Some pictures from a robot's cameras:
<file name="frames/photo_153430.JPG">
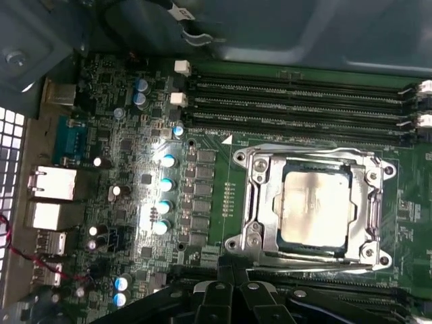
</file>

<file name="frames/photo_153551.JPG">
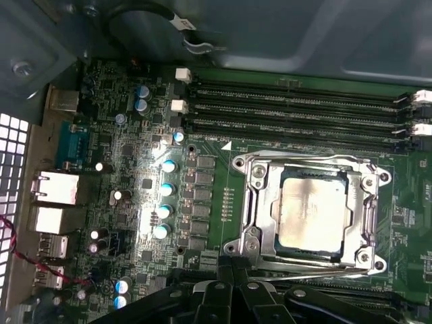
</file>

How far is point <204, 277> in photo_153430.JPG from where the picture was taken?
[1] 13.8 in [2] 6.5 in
2
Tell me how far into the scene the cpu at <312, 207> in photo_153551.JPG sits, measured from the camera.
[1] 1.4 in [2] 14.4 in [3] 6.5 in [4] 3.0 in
3
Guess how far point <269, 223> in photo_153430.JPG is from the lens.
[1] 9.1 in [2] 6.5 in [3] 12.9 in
2
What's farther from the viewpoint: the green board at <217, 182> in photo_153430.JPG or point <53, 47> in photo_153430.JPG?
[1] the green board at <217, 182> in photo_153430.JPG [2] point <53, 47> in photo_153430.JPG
1
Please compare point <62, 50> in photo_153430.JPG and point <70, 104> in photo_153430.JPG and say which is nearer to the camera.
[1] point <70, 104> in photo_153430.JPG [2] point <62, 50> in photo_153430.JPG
2
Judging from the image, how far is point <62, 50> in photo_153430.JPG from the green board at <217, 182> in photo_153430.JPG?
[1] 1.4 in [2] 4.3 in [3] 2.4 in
2
